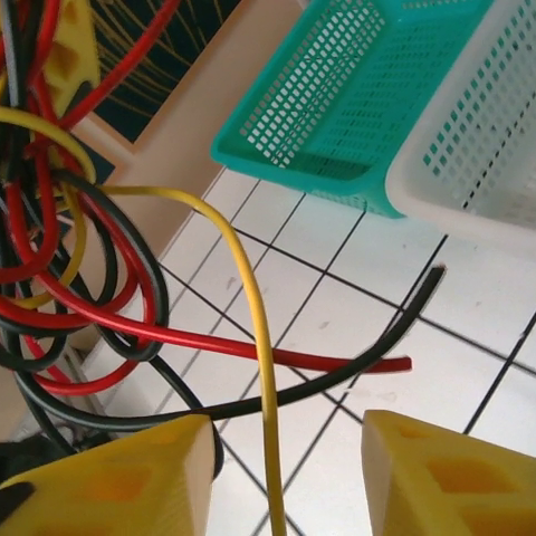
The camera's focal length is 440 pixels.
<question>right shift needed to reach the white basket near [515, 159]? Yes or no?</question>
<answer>Yes.</answer>
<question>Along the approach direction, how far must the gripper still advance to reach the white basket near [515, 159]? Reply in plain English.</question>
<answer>Depth-wise, along the approach, the white basket near [515, 159] lies in front of the fingers by 0.314 meters.</answer>
